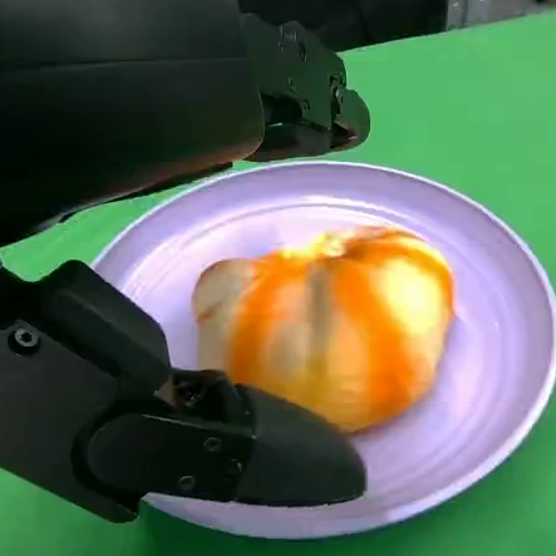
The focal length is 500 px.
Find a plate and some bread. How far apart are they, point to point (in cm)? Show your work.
Plate: at (507, 383), depth ≈ 18.0 cm
Bread: at (333, 321), depth ≈ 16.4 cm
Difference in the image plane ≈ 7.0 cm
Depth difference = 18.0 − 16.4 = 1.6 cm
Total distance = √(difference in the image plane² + depth difference²) = √(7.0² + 1.6²) = 7.2 cm
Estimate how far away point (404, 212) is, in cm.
25.8
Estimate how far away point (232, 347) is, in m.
0.17
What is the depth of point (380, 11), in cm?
71.9
